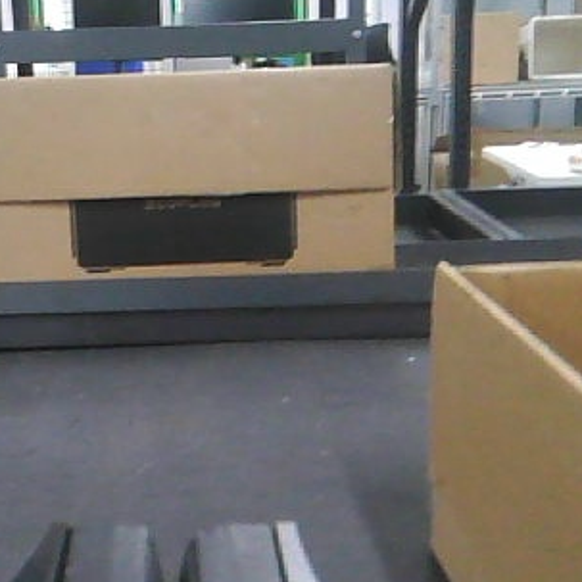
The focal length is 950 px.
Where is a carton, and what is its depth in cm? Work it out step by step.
Location: (287, 143)
Edges: (173, 76), (181, 276)
Size in the image = √((181 - 173)² + (276 - 76)²) = 200 px
Actual size ≈ 21.1 cm
Depth = focal length · actual size / size in the image = 950 · 21.1 / 200 = 100.2 cm
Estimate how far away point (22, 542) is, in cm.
66.9
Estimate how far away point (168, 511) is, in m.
0.708
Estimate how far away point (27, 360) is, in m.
1.018
